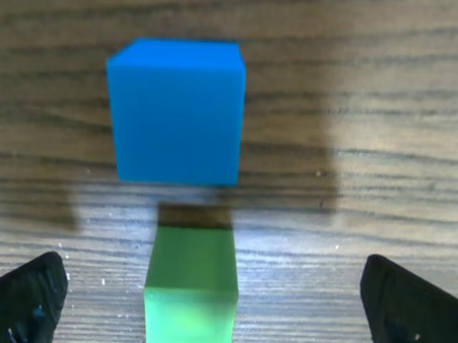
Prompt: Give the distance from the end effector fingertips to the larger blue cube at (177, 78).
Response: approx. 0.06 metres

